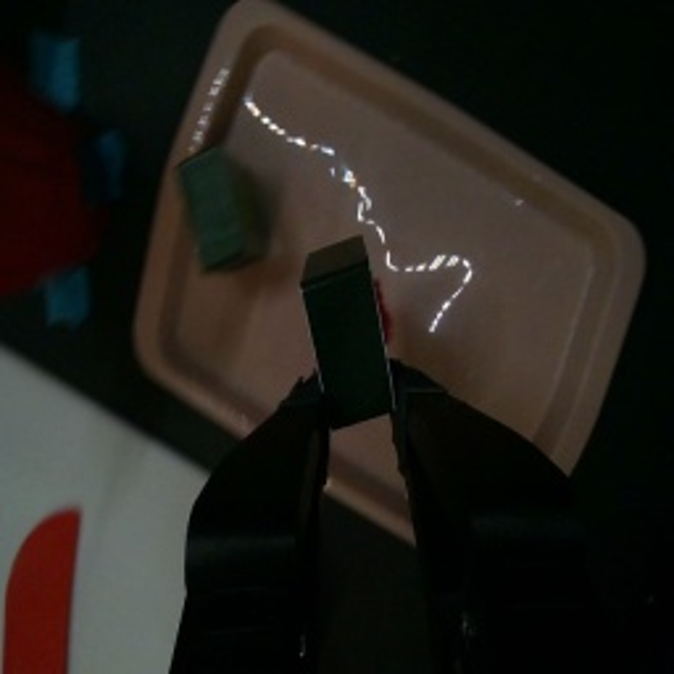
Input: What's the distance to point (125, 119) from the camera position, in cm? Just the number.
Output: 20.8
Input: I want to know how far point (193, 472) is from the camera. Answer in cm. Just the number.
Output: 22.0
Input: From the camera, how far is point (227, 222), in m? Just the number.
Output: 0.171
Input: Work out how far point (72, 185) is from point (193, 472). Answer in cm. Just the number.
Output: 11.8
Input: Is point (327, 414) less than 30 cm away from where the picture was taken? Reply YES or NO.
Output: YES
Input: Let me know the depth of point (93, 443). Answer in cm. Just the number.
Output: 22.2
